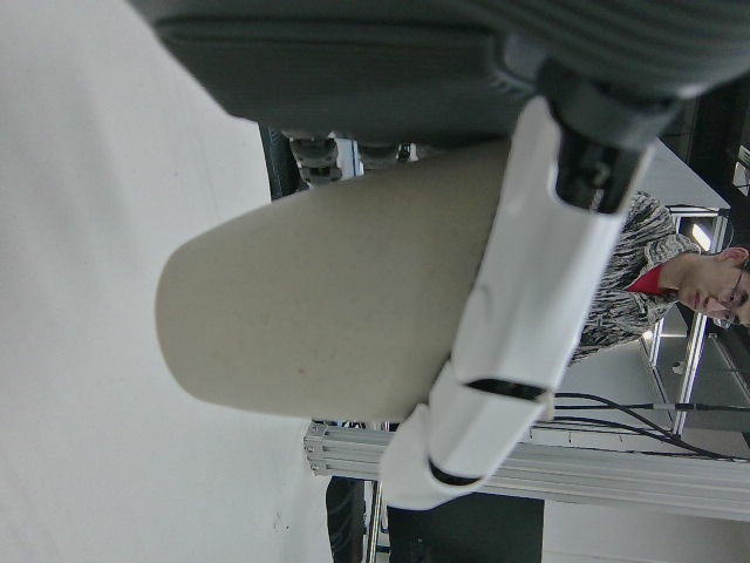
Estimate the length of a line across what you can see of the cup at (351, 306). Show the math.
Actual size ~ 5.5 cm
Edges: (319, 188), (382, 420)
Size in pixels = sqrt((382 - 319)**2 + (420 - 188)**2) = 240 px
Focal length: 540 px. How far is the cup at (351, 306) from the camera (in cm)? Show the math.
Distance from the camera = focal length * actual size / size in pixels = 540 * 5.5 / 240 = 12.4 cm
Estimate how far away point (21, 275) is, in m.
0.294
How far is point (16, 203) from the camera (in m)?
0.290
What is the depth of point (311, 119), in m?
0.101
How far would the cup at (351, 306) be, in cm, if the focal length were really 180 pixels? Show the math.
Distance from the camera = focal length * actual size / size in pixels = 180 * 5.5 / 240 = 4.1 cm
